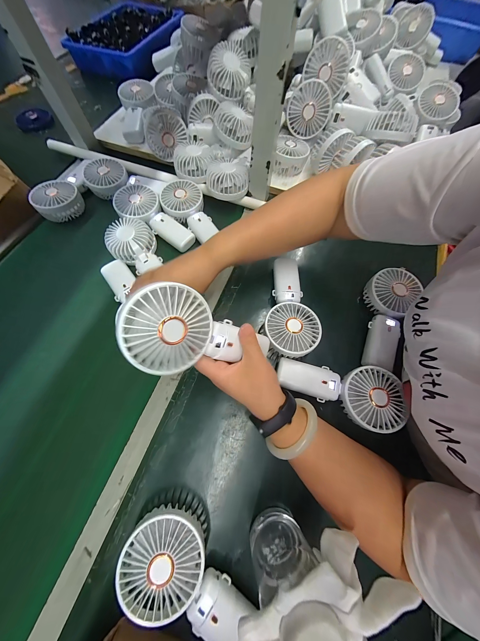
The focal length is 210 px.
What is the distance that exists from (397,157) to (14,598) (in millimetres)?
683

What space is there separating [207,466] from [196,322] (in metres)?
0.215

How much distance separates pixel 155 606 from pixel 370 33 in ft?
3.564

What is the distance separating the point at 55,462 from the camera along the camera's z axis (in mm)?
322

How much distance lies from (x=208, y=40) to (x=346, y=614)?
92.7cm

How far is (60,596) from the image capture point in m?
0.240

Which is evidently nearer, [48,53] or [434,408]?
[434,408]

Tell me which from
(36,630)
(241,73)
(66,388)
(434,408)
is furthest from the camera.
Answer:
(241,73)

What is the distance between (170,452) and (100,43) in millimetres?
1076

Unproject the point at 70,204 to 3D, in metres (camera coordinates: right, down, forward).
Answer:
(-0.342, -0.233, 0.428)

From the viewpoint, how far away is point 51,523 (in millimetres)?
286

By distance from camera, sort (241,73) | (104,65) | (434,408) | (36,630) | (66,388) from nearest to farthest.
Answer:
(434,408) < (36,630) < (66,388) < (241,73) < (104,65)

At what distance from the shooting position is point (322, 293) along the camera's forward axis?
20.70 inches

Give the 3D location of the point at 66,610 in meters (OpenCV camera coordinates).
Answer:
(-0.192, 0.321, 0.235)

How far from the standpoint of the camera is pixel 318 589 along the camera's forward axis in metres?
0.156

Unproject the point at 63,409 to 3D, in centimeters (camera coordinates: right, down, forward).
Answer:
(-29.3, 14.8, 35.2)

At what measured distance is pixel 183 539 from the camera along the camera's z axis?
0.240 m

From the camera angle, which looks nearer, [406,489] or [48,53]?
[406,489]

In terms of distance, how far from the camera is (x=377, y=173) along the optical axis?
248 mm

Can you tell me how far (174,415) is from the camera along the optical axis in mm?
311

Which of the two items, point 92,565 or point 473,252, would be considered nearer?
point 473,252

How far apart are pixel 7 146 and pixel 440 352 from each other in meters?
1.028

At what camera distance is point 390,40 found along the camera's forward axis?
0.507 meters
